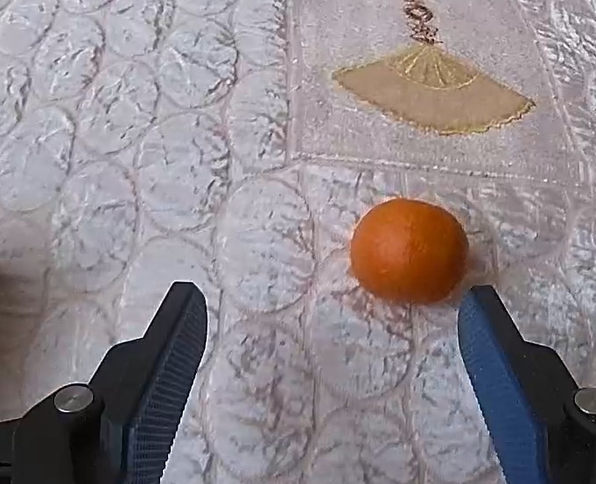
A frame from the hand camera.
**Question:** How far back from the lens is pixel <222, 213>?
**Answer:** 16.6 cm

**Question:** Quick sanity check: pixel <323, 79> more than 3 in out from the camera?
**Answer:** yep

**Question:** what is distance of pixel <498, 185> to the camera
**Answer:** 17.3 cm

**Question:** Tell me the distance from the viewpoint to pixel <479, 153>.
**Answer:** 17.9 cm

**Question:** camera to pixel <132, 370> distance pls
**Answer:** 9.0 cm

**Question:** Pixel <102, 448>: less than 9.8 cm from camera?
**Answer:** yep

